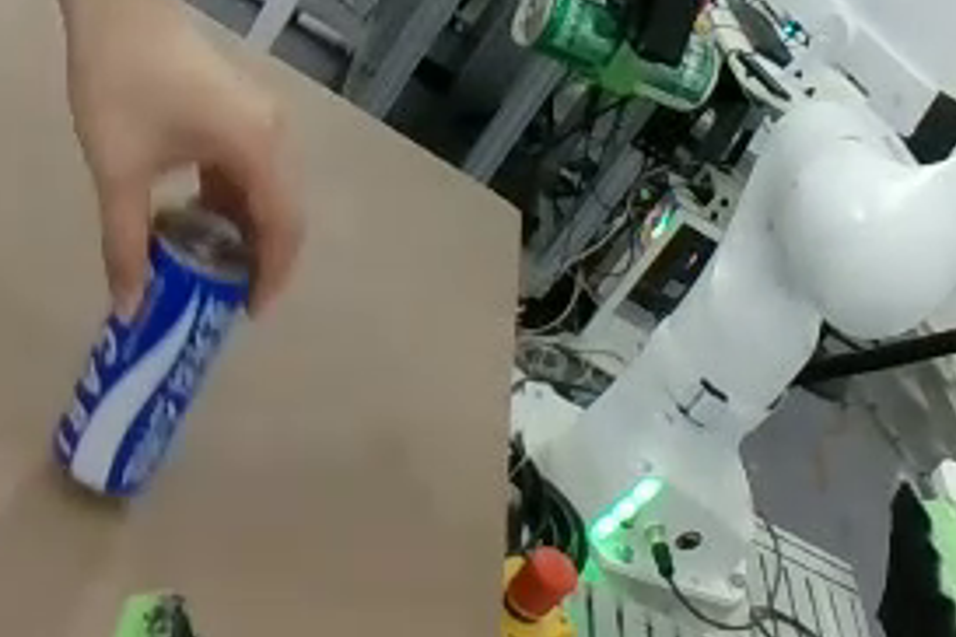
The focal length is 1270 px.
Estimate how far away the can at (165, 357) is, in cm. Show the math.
True size: about 4.7 cm
Opposite edges: (106, 329), (204, 376)
Size in pixels = sqrt((204 - 106)^2 + (376 - 329)^2) = 109 px
Depth = focal length * true size / size in pixels = 1270 * 4.7 / 109 = 54.8 cm
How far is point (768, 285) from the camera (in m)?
0.94
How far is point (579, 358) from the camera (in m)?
2.96
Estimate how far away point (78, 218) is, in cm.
74.5
